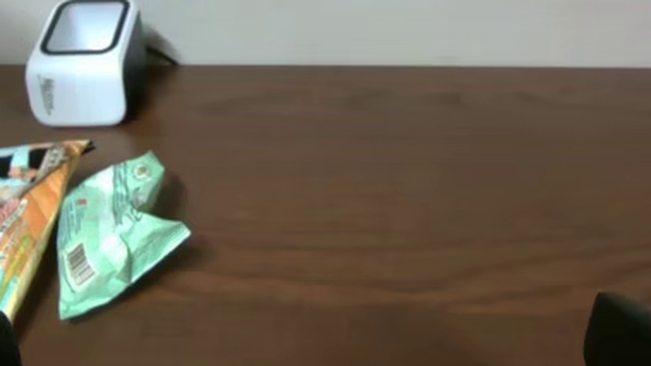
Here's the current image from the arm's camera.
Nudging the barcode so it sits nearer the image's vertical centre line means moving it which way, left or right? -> right
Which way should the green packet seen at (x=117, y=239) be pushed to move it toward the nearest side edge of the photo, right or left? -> left
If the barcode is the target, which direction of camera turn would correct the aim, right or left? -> left
